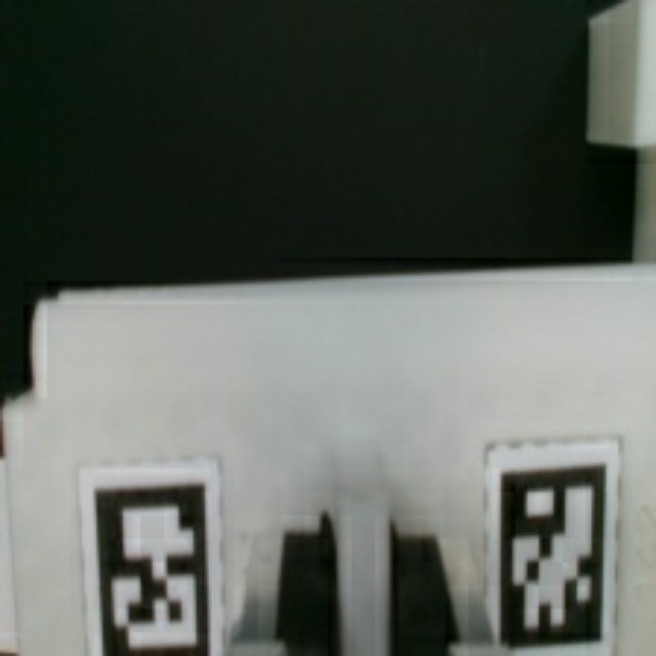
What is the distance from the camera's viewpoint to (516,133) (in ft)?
0.486

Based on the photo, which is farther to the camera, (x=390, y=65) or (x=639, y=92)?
(x=390, y=65)

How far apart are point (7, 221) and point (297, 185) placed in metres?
0.108

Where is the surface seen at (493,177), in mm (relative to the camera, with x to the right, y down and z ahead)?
(52, -27, 150)

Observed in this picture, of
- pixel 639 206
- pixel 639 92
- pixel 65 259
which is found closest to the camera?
pixel 639 92

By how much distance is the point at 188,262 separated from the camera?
165mm

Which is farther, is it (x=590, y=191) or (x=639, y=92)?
(x=590, y=191)

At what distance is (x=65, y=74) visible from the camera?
160mm

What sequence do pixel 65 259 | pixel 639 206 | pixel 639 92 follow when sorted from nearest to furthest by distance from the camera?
pixel 639 92 < pixel 639 206 < pixel 65 259

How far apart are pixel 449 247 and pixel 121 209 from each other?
0.376ft

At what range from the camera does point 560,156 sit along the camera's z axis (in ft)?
0.484

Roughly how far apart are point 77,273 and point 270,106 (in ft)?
0.262

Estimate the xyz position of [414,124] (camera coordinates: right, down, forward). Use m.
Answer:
(0.027, -0.036, 0.151)

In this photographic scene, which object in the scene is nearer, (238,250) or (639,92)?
(639,92)

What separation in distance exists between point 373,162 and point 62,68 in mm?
109

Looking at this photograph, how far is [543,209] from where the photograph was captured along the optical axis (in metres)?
0.150

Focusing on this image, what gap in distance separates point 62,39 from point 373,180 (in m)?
0.110

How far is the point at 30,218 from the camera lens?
0.169 m

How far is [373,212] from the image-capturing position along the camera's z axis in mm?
156

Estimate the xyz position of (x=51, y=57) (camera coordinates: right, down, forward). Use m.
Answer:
(-0.097, -0.052, 0.160)

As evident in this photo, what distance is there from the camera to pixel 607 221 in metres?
0.149

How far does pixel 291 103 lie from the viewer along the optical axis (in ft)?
0.505

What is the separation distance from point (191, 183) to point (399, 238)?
0.238 ft
